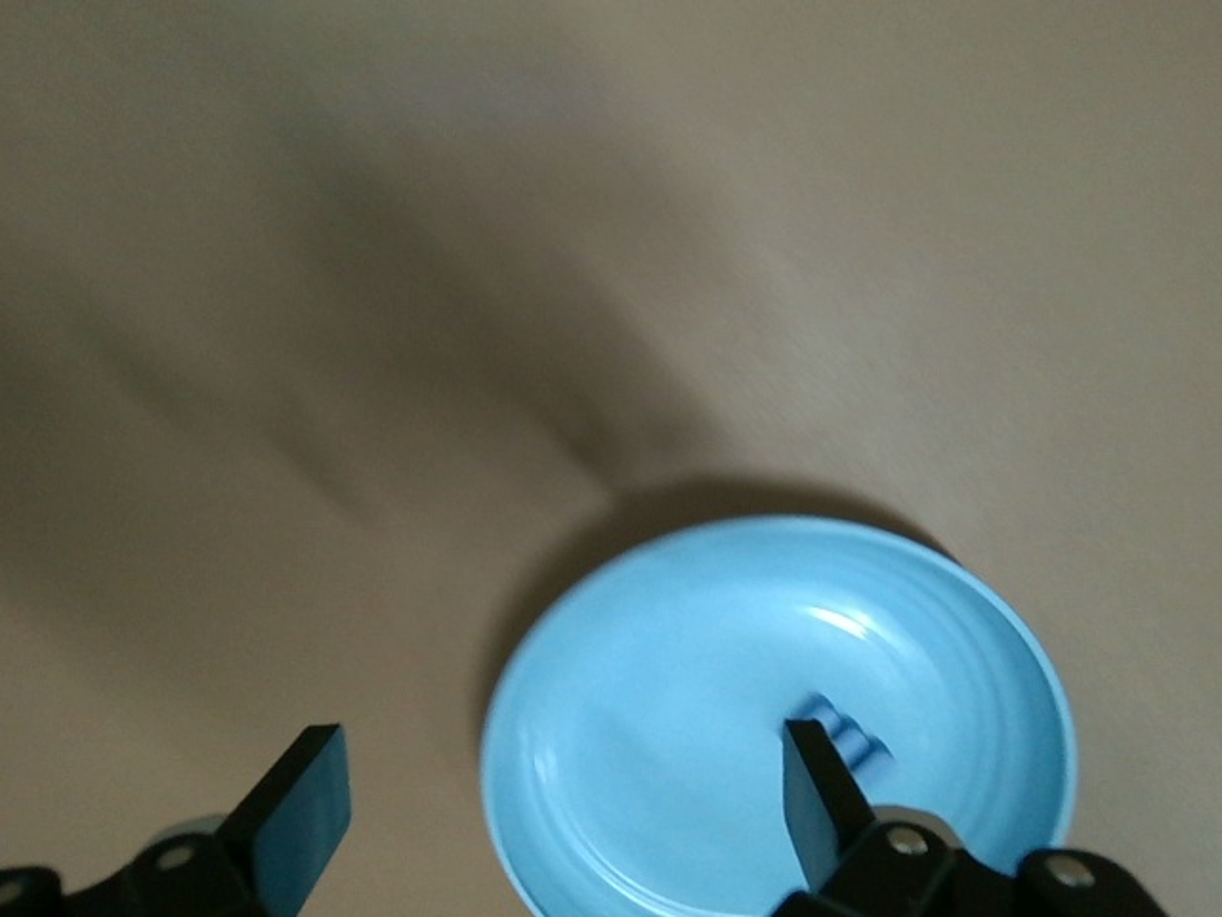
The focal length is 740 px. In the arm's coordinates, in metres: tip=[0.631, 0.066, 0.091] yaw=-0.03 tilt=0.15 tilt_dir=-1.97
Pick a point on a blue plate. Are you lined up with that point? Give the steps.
Blue plate: pixel (667, 725)
Spot straight below the gripper: (590, 594)
Gap right in the image ≈ 0.026 m
Gap up in the image ≈ -0.058 m
Image right, in the arm's axes = (cos(yaw), sin(yaw)) = (cos(-0.03), sin(-0.03)) = (1.000, -0.030)
Image up, in the arm's axes = (-sin(yaw), cos(yaw)) = (0.030, 1.000)
Move = gap right · image right + gap up · image up = 0.026 · (1.000, -0.030) + (-0.058) · (0.030, 1.000) = (0.024, -0.059) m
Goal = tip + move = (0.631, 0.066) + (0.024, -0.059) = (0.655, 0.007) m
Length of the move = √(0.024² + (-0.059)²) = 0.064 m
Lined up (within 0.02 m)? 0.064 ≥ 0.02, so no
